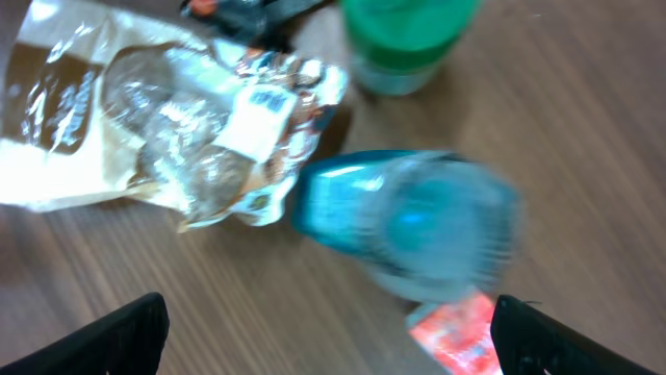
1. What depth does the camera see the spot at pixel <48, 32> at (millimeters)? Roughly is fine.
~238 mm
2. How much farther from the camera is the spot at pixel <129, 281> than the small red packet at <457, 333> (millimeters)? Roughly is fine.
~51 mm
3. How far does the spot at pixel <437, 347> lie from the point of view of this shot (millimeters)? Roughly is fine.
~206 mm
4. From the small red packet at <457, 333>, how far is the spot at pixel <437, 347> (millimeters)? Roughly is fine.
~15 mm
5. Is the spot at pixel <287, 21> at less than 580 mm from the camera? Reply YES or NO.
YES
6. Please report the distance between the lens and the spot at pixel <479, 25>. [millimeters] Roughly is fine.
~236 mm
